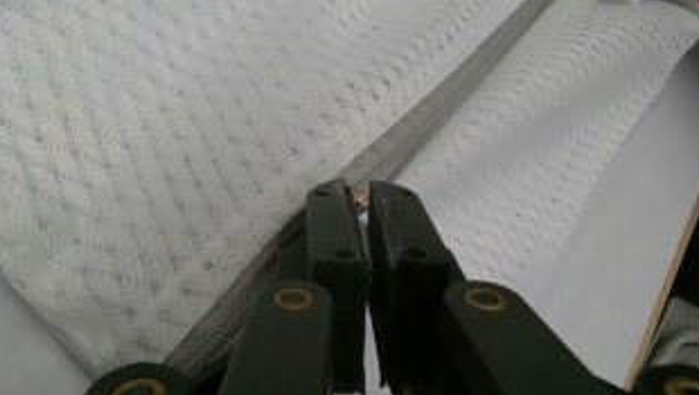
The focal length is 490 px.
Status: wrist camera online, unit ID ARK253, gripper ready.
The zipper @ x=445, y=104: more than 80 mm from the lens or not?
yep

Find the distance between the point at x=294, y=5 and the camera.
approx. 149 mm

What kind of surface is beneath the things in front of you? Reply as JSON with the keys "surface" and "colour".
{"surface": "smooth, flat surface", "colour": "white"}

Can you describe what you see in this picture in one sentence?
My gripper's two fingers are close together at the zip of a piece of mesh fabric lying on a flat surface.

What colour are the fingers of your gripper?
Black, or very dark

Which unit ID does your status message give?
ARK253

